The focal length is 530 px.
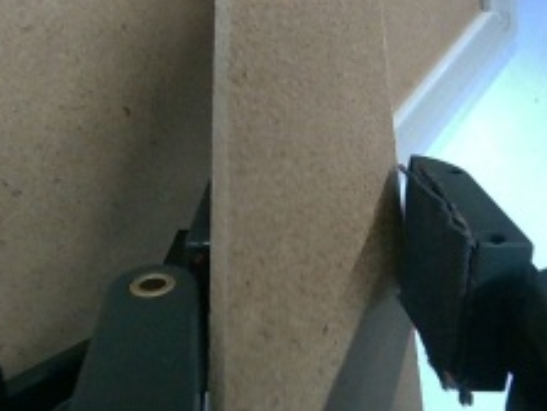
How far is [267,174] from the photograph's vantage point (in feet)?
0.276

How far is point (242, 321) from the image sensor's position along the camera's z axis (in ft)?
0.249

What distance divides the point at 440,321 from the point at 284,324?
0.080 feet

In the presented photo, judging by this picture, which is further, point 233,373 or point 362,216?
point 362,216

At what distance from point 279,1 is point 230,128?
2.8 cm

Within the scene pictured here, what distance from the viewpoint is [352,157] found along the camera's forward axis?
9.7cm

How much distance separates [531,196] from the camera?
211 mm

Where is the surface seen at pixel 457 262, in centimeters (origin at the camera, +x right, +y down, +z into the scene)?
(2.7, 0.8, 7.7)

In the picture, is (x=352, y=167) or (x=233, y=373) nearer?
(x=233, y=373)

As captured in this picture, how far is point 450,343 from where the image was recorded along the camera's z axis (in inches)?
3.12

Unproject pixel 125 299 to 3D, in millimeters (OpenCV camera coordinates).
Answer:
(-19, 12, 71)

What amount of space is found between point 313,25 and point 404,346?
0.062 metres

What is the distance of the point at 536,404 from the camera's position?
0.069 m

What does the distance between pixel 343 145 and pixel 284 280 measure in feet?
0.094

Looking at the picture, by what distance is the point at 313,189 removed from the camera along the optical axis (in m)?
0.090

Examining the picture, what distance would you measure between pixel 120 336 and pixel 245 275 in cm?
2.0

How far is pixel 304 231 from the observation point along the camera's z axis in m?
0.086

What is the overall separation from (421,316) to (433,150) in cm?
13.7

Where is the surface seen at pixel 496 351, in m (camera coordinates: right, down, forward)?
(0.033, 0.021, 0.078)

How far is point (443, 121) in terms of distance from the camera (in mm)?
218
